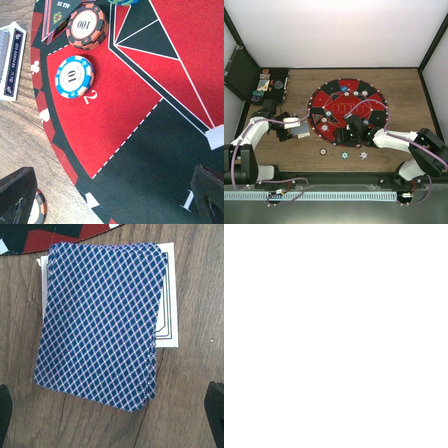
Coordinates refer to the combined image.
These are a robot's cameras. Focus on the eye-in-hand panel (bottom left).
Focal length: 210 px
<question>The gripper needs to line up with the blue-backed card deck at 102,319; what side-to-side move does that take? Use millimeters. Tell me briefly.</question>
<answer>Close to 3 mm left.</answer>
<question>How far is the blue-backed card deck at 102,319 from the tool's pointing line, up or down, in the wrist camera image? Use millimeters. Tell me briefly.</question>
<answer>The blue-backed card deck at 102,319 is 24 mm up.</answer>
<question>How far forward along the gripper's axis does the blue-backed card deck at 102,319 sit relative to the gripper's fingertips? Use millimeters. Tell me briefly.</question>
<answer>Approx. 33 mm.</answer>
